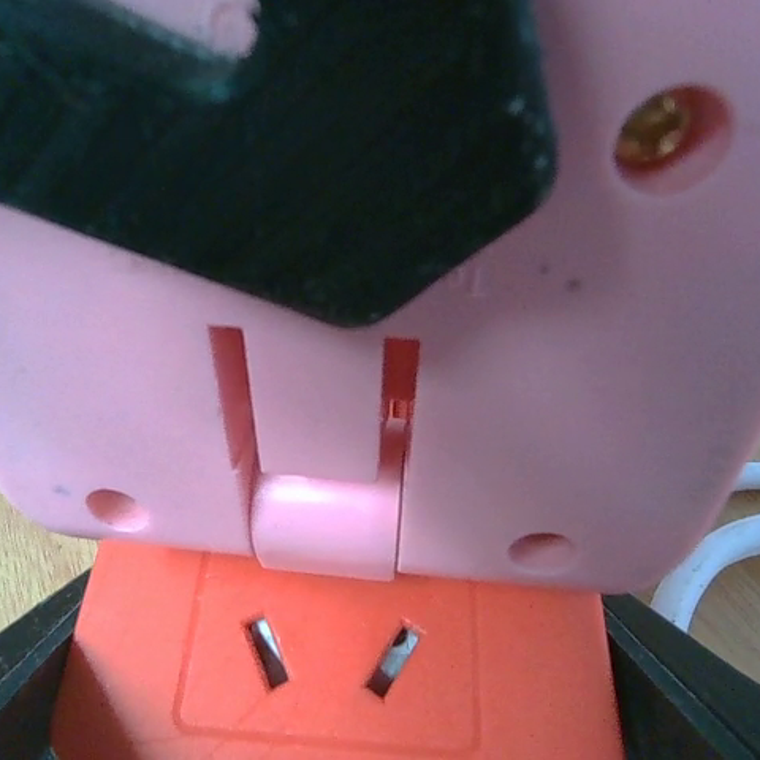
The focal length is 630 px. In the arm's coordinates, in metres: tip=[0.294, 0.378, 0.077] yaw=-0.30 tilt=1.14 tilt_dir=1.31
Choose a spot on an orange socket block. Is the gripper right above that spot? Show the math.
Orange socket block: pixel (504, 676)
Where the gripper would land: (336, 596)
Gap right in the picture: about 0.020 m
Gap up in the picture: about -0.017 m
Picture right, in the arm's axes = (cos(yaw), sin(yaw)) = (cos(-0.30), sin(-0.30)) = (0.955, -0.296)
Picture up, in the arm's axes = (-sin(yaw), cos(yaw)) = (0.296, 0.955)
Move = gap right * picture right + gap up * picture up = 0.020 * (0.955, -0.296) + (-0.017) * (0.296, 0.955) = (0.014, -0.022) m
Target = tip + move = (0.294, 0.378) + (0.014, -0.022) = (0.308, 0.356) m
Distance to move = sqrt(0.014^2 + (-0.022)^2) = 0.026 m
Lined up (within 0.02 m)? 0.026 >= 0.02, so no
